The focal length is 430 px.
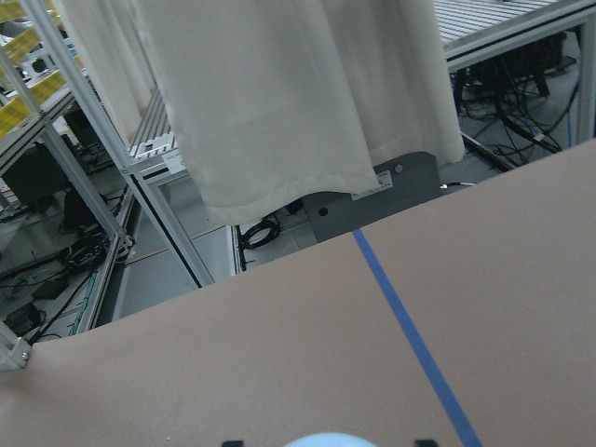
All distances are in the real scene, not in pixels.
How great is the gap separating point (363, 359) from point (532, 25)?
98.4 centimetres

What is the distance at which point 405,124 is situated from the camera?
1.060 meters

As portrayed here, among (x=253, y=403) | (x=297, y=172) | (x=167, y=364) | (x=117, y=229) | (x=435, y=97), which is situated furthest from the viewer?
(x=117, y=229)

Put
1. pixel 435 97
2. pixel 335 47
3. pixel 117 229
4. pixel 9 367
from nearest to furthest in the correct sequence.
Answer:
pixel 9 367 < pixel 335 47 < pixel 435 97 < pixel 117 229

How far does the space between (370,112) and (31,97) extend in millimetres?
1702

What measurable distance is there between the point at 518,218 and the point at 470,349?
15.5 centimetres

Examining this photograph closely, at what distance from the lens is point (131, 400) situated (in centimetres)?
37.9

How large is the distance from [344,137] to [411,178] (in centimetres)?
49.3

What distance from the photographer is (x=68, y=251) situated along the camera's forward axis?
230.7 cm

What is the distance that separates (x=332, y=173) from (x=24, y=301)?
181.7 centimetres

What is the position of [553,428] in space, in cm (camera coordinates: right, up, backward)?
(15.0, -12.0, -25.3)

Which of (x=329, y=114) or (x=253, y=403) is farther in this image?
(x=329, y=114)

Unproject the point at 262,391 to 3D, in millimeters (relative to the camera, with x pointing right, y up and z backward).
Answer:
(-28, -132, -343)

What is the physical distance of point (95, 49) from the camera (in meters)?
1.058

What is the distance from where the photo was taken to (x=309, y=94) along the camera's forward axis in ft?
3.096

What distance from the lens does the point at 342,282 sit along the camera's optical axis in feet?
1.348

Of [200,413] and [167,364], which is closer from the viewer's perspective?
[200,413]

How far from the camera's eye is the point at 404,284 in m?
0.384

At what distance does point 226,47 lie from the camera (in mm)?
892

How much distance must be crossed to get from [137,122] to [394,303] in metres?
1.106

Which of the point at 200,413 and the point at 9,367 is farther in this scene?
the point at 9,367

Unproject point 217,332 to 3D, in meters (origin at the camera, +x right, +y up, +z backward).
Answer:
(-0.077, -0.103, -0.412)

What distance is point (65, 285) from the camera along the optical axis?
214.1 centimetres
